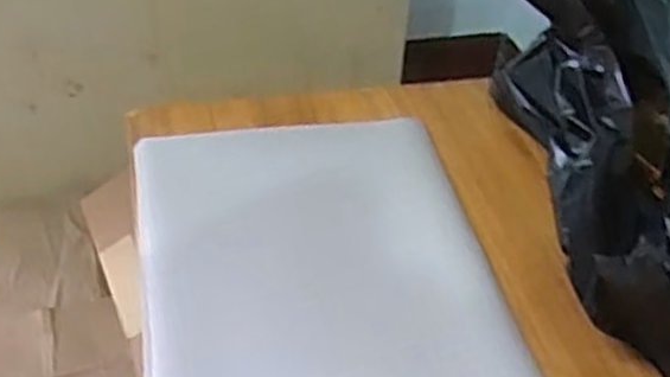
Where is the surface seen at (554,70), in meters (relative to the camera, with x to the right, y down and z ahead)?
(0.164, -0.088, 0.614)

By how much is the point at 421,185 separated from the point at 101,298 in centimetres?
59.3

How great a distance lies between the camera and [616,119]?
535mm

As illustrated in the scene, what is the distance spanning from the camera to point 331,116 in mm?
646

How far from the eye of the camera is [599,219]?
51.4 cm

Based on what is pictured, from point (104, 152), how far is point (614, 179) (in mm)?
824

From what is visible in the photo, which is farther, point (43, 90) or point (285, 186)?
point (43, 90)

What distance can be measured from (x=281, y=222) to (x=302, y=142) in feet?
0.242

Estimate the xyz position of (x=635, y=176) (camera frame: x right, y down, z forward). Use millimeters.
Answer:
(189, -8, 523)

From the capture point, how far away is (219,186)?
0.576 metres

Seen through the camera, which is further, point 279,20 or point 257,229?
point 279,20

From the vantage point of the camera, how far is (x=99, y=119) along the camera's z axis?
1.144 metres

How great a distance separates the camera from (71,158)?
1163 millimetres

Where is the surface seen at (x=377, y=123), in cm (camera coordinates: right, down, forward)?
(3.2, -4.9, 63.0)

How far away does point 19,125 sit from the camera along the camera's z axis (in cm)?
110.9

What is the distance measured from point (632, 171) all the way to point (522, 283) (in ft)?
0.327

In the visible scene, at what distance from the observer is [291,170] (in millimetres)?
591

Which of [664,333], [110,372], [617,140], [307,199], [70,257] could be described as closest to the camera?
[664,333]

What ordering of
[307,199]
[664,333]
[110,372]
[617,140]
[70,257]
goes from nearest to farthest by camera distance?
[664,333]
[617,140]
[307,199]
[110,372]
[70,257]

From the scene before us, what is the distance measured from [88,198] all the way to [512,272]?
0.702 meters

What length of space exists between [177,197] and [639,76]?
36.6 centimetres

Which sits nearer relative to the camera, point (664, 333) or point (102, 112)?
point (664, 333)

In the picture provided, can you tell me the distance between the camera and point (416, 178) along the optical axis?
1.905 ft
